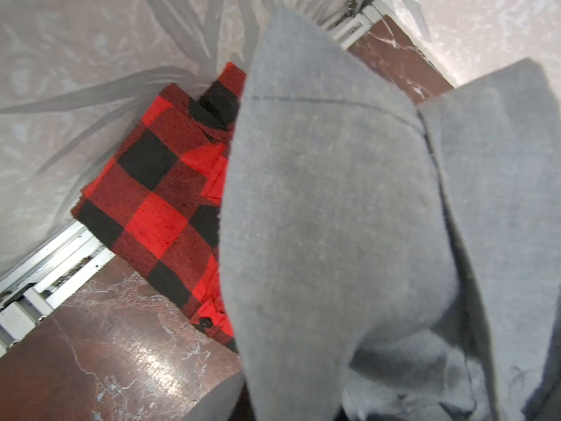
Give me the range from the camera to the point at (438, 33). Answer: ~15.6 inches
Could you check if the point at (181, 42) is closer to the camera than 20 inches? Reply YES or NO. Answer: YES
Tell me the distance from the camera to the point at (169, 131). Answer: ~8.1 inches
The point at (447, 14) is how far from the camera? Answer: ~14.7 inches
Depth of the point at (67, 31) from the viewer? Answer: ~6.8 inches
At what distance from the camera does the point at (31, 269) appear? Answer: ~11.2 inches
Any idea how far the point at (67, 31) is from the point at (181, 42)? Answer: ~3.9 inches
